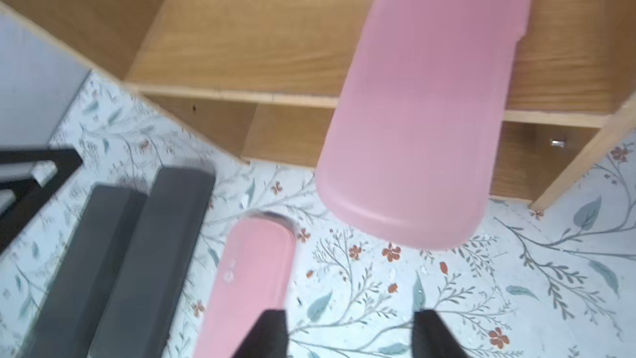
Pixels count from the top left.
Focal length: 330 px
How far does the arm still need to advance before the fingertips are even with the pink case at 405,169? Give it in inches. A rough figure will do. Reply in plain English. Depth-wise, along the approach, the pink case at 405,169 lies in front of the fingers by 2 inches.
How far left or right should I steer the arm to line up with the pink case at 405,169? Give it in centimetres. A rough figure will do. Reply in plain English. The sideways correction needed to align the end effector with the pink case at 405,169 is 2 centimetres to the right.
